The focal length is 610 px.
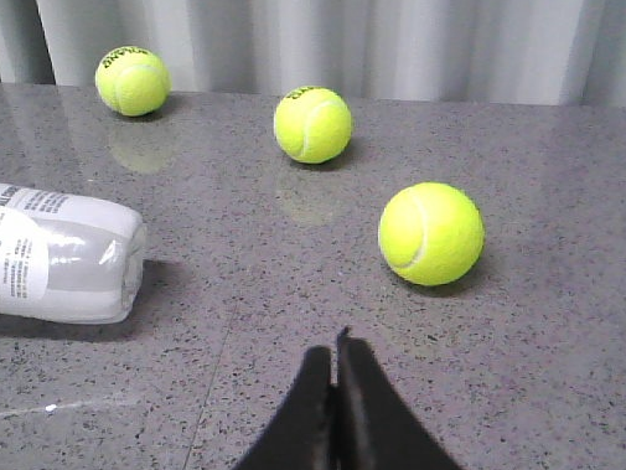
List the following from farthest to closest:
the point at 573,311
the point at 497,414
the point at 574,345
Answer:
the point at 573,311, the point at 574,345, the point at 497,414

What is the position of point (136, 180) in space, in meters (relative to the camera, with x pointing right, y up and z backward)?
(-0.148, 0.046, -0.518)

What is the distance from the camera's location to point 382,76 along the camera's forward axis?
26.43 inches

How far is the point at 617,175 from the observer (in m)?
0.53

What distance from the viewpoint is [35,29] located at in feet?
2.24

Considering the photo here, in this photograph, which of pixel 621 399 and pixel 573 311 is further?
pixel 573 311

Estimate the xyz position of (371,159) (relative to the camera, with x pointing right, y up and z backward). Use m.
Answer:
(0.053, 0.068, -0.549)

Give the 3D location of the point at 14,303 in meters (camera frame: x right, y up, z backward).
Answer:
(-0.159, -0.036, -0.332)

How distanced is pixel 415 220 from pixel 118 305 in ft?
0.59

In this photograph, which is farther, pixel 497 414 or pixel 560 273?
pixel 560 273

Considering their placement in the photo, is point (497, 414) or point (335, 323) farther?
point (335, 323)

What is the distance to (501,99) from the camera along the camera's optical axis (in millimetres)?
677

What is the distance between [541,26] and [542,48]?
0.02 m

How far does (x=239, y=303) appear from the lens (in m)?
0.39

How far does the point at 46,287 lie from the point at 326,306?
0.16 meters

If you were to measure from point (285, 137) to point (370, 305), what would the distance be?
0.19m

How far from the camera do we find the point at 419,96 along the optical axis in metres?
0.67

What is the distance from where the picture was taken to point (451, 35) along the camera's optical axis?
631 millimetres

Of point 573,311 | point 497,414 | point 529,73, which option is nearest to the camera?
point 497,414

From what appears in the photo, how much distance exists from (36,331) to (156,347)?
7.5cm

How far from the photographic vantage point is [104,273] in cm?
33.8

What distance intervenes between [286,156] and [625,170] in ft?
0.98

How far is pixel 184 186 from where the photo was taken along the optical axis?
0.51 m
